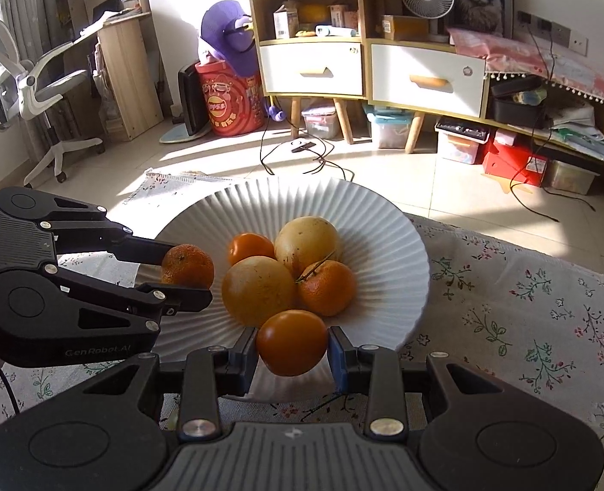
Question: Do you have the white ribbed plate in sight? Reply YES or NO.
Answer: YES

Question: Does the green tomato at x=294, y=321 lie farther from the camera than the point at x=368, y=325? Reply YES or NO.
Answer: No green tomato in view, so I can't say.

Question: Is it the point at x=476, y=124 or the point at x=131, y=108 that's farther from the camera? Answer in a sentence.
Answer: The point at x=131, y=108 is the farther one.

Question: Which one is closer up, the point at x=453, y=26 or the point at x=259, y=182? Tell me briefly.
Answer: The point at x=259, y=182.

